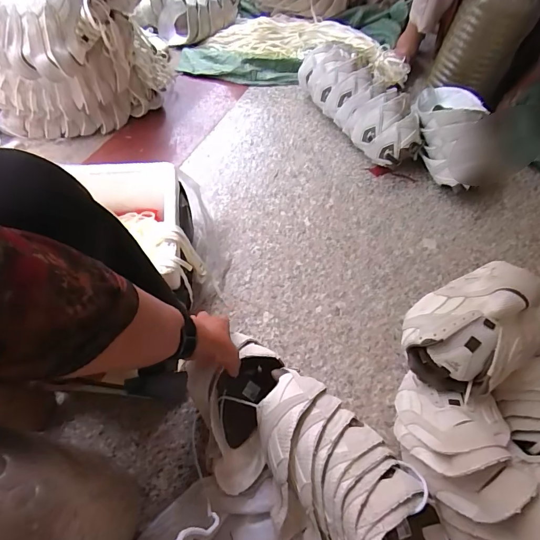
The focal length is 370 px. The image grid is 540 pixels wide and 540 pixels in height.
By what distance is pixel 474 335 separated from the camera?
526 mm

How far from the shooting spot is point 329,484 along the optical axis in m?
0.482

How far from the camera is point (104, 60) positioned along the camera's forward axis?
906 millimetres

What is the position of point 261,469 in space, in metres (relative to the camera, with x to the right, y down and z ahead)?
(-0.012, 0.302, 0.566)

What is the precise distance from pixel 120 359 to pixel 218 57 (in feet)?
3.547

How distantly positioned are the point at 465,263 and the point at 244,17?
1.113m

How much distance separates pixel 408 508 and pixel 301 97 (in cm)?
103.9

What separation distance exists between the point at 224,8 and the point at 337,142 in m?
0.649

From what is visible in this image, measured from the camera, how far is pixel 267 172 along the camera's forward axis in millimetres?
952

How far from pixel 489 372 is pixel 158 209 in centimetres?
66.7

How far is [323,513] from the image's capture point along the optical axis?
48.2 cm

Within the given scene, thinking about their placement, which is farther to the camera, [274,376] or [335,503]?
[274,376]

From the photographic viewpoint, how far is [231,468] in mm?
556

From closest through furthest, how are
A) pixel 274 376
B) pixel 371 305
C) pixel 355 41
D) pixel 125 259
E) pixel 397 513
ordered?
1. pixel 125 259
2. pixel 397 513
3. pixel 274 376
4. pixel 371 305
5. pixel 355 41

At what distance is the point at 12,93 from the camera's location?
930 millimetres

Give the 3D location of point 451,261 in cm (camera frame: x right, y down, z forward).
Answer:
(40.3, -1.8, 83.2)

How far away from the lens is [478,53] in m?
0.951

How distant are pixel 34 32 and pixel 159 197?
1.592 ft

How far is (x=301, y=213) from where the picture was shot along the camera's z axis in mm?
886

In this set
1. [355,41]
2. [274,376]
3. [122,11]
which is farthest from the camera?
[355,41]

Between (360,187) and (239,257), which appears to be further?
(360,187)

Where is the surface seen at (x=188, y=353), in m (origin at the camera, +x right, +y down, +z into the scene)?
(-0.097, 0.100, 0.447)
